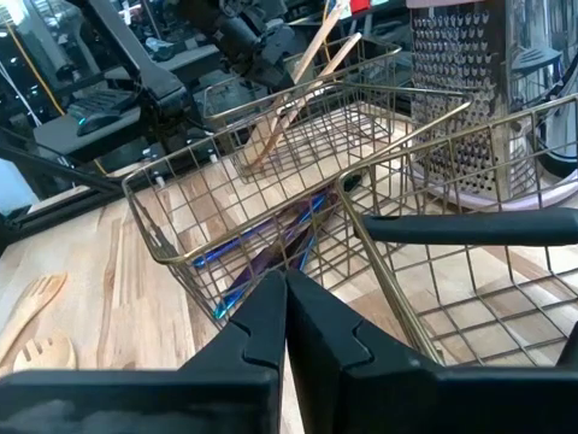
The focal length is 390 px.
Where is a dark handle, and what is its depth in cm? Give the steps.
Location: (550, 227)
Endpoints: (476, 213), (476, 244)
Size in the image = 244 - 213 = 31 px
True size ≈ 1.7 cm
Depth = focal length * true size / size in the image = 390 * 1.7 / 31 = 21.4 cm
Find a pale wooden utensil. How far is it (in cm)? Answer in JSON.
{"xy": [47, 353], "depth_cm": 39.8}
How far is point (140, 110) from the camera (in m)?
0.68
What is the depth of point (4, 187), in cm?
294.5
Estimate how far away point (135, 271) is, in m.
0.49
